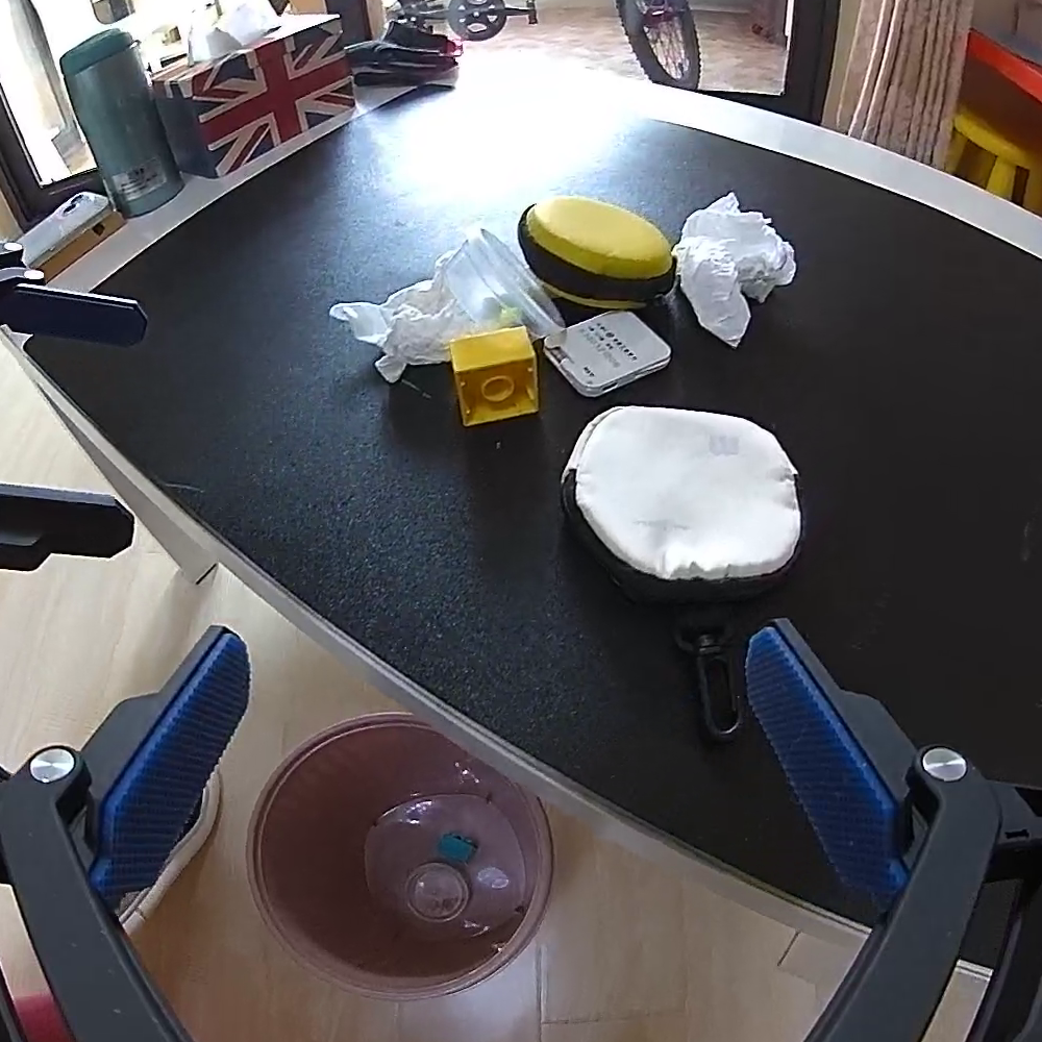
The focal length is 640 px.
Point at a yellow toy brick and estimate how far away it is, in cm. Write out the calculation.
Pixel: (496, 381)
Edges: (488, 333), (504, 418)
Size in the image = sqrt((504 - 488)^2 + (418 - 333)^2) = 86 px
Real size: about 3.6 cm
Depth = focal length * real size / size in the image = 640 * 3.6 / 86 = 26.8 cm
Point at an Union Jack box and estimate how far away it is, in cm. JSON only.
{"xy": [236, 114], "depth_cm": 44.1}
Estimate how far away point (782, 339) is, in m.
0.279
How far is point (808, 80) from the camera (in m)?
1.213
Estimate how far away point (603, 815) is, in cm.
16.5
